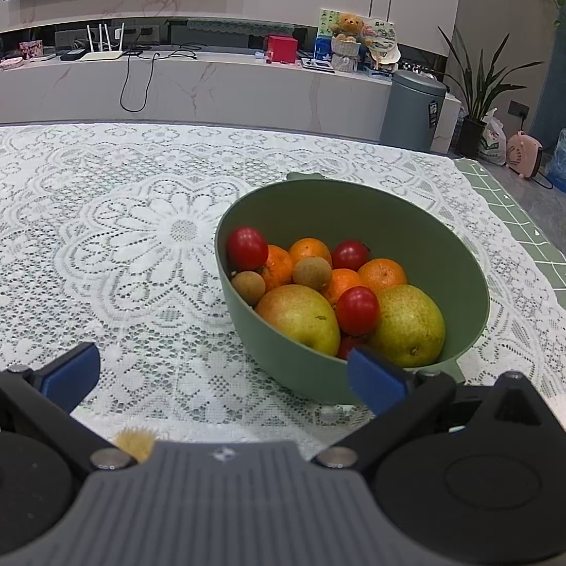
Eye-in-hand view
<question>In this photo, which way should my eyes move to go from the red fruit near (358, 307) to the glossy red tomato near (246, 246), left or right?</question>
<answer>left</answer>
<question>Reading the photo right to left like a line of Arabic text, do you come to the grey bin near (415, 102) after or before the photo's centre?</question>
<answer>before</answer>
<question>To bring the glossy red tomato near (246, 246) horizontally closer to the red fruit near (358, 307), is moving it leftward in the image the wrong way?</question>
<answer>yes</answer>
